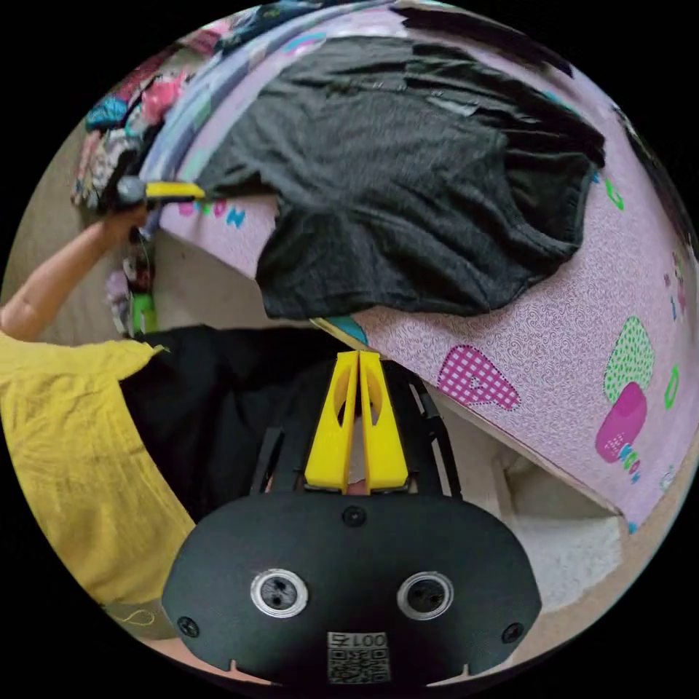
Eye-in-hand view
Between the surface at (218, 229) and the surface at (277, 196), the object deeper in the scene is the surface at (218, 229).
The camera's distance to the surface at (491, 456) comes out to 0.77 m.
From the camera's viewpoint, the closer of the surface at (312, 210) and the surface at (279, 285) is the surface at (312, 210).
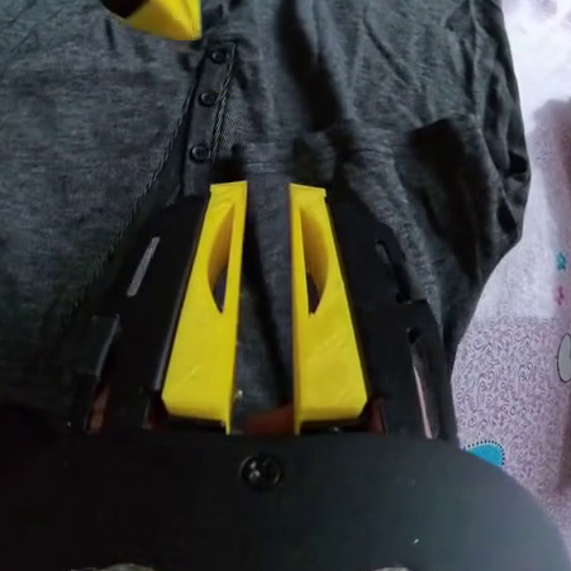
Between the surface at (391, 198) and the surface at (41, 365), the object deeper in the scene is the surface at (391, 198).
The camera's distance to the surface at (318, 366) comes out to 0.07 m.
From the camera's viewpoint, the closer of the surface at (99, 125) and the surface at (190, 389) is the surface at (190, 389).
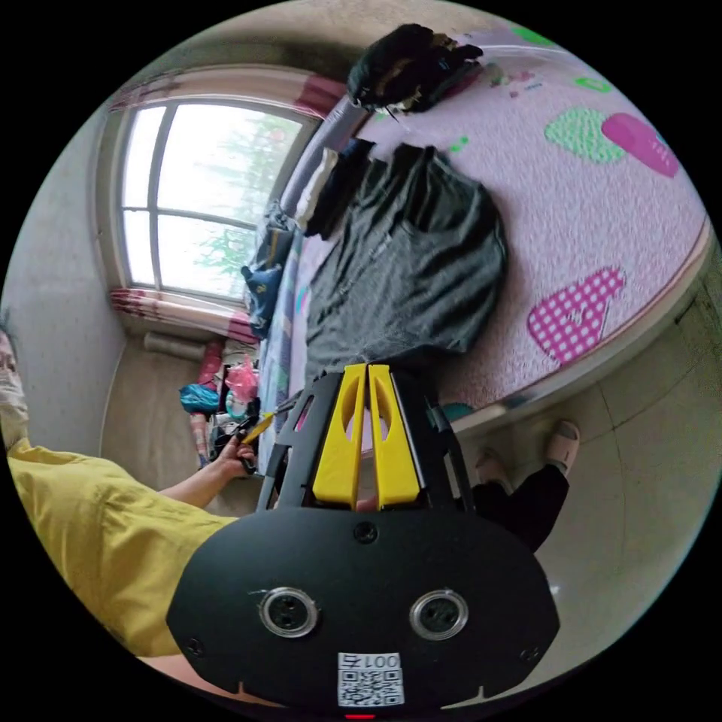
Between the surface at (189, 408) and the surface at (429, 245), the object deeper in the scene is the surface at (189, 408).
The camera's distance to the surface at (247, 489) comes out to 2.23 m.
From the camera's viewpoint, the closer of the surface at (441, 217) and the surface at (210, 344) is the surface at (441, 217).
